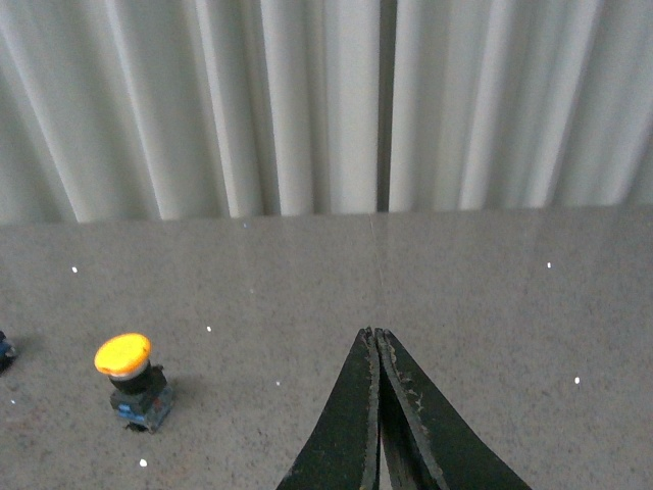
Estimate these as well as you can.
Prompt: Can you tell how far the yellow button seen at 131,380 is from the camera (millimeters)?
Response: Approximately 302 millimeters.

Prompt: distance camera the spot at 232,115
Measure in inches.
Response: I'd estimate 23.4 inches.

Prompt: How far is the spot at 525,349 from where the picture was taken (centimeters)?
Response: 39.8 centimeters, roughly.

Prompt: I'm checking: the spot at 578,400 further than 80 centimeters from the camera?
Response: No

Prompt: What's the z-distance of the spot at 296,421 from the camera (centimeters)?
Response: About 33.7 centimeters.

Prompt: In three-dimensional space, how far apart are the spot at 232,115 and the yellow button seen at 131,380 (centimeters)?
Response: Estimated: 41.4 centimeters.

